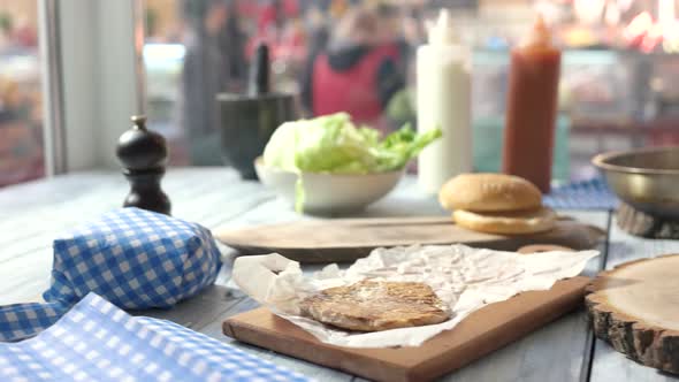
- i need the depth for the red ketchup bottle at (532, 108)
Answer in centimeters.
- Relative to the camera, the red ketchup bottle at (532, 108) sits at a depth of 159.4cm.
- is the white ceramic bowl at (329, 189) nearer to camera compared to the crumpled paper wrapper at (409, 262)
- no
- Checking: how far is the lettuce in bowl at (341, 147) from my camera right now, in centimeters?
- In camera coordinates, the lettuce in bowl at (341, 147) has a depth of 148.6cm.
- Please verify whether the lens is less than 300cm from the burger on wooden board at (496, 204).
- yes
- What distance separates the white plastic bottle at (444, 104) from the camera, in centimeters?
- The camera sees the white plastic bottle at (444, 104) at a depth of 160.8cm.
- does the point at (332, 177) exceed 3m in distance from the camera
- no
